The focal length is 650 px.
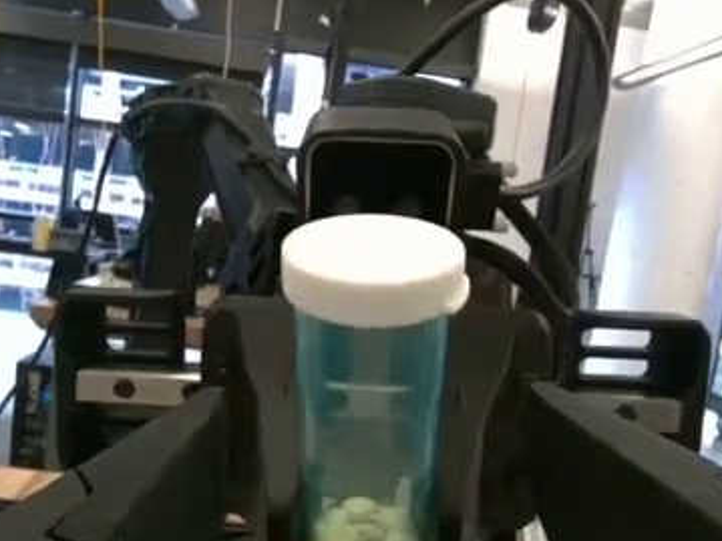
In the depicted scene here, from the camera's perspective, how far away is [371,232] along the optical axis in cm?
9.9

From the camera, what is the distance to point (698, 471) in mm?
74

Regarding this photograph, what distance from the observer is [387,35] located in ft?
14.88

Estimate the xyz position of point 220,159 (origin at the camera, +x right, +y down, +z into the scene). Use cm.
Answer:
(-8.9, -6.9, 40.8)

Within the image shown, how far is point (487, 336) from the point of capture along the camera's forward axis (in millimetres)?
162

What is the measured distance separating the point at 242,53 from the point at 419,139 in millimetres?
4413

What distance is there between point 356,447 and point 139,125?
44.9 cm

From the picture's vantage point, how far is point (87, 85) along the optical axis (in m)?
3.96

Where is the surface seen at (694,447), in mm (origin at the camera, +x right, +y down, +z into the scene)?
(92, 49, 185)

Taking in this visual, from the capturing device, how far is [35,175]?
151.09 inches

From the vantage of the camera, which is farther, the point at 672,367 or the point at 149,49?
the point at 149,49

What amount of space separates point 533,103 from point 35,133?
317.9 centimetres

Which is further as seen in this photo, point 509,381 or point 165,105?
point 165,105

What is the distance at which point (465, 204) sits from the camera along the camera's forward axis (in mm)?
203

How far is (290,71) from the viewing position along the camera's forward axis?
14.032ft

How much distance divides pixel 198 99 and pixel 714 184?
4217 mm

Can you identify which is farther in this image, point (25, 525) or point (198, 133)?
point (198, 133)

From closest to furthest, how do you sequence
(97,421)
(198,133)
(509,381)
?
(509,381) → (97,421) → (198,133)

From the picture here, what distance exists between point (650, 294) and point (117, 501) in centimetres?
441.3

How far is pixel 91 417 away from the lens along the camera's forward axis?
0.19m

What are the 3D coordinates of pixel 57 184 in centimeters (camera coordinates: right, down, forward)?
(-185.7, -52.9, 387.1)

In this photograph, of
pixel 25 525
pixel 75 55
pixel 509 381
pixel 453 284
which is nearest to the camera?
pixel 25 525
